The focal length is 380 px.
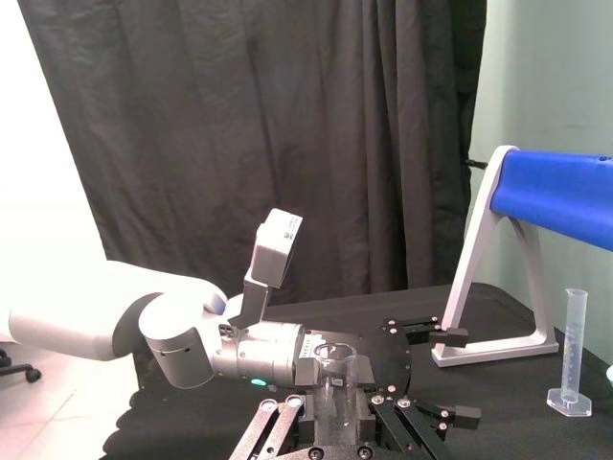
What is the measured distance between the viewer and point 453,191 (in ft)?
2.687

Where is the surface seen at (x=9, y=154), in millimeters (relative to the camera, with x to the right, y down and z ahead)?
(-1144, -309, 1419)

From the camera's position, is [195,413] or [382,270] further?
[382,270]

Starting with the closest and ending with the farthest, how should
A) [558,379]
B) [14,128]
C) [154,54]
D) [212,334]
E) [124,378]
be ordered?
[212,334] → [558,379] → [154,54] → [14,128] → [124,378]

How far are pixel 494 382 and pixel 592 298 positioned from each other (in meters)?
0.564

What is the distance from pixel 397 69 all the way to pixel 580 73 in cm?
38.0

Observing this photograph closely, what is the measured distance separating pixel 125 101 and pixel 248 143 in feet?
1.363

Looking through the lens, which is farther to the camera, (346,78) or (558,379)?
(346,78)

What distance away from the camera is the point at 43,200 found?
1.459m

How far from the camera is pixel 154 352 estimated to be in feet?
1.127

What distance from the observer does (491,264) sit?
4.167ft

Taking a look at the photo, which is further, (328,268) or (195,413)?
(328,268)

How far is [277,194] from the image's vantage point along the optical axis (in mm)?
1184

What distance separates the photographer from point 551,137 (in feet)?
2.932

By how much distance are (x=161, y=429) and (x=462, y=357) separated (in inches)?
14.93

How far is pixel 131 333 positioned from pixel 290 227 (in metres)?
0.227

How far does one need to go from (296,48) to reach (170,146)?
493 millimetres

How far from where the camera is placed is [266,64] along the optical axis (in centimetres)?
107.5

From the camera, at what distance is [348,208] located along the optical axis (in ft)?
3.652

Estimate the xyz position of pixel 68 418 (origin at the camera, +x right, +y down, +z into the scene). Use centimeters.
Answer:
(-100.3, 75.6, 154.9)

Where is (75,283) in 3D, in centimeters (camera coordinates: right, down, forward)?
(-23.7, 4.7, 37.7)

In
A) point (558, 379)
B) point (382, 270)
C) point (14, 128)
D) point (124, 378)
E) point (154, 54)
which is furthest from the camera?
point (124, 378)

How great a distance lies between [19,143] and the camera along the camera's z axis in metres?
1.397
